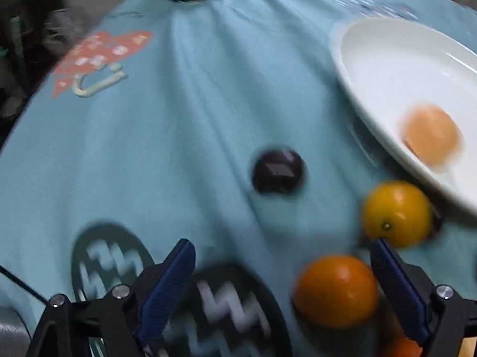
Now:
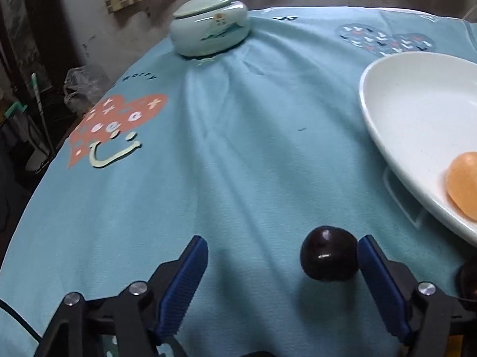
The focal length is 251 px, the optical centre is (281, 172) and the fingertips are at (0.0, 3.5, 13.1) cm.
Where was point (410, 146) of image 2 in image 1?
[377, 96]
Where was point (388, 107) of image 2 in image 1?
[362, 61]
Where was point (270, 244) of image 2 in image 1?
[242, 168]
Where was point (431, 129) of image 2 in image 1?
[400, 86]
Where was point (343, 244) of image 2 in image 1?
[295, 165]
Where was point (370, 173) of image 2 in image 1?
[336, 114]
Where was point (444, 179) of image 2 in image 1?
[404, 127]
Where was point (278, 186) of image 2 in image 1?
[252, 117]
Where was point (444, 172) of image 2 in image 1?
[404, 121]
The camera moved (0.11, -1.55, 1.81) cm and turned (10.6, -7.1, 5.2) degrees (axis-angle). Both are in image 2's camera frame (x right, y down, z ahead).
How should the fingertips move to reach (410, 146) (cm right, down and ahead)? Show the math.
In image 1: (377, 96)
Lens distortion: too large to triangulate
Estimated depth ~ 17.3 cm
Right of the camera ~ 9.8 cm
Down from the camera ~ -2.0 cm
From the fingertips = (right, down, depth) - fingertips = (9.8, -2.0, 17.3) - (0.0, 3.5, 13.1) = (9.8, -5.5, 4.2) cm
Would the fingertips close on that exact spot? no
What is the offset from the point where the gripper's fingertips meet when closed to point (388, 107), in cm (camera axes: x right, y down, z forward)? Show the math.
In image 1: (362, 61)
Lens distortion: too large to triangulate
Estimated depth ~ 19.8 cm
Right of the camera ~ 9.2 cm
Down from the camera ~ -5.6 cm
From the fingertips = (right, down, depth) - fingertips = (9.2, -5.6, 19.8) - (0.0, 3.5, 13.1) = (9.2, -9.1, 6.7) cm
Would the fingertips close on that exact spot? no
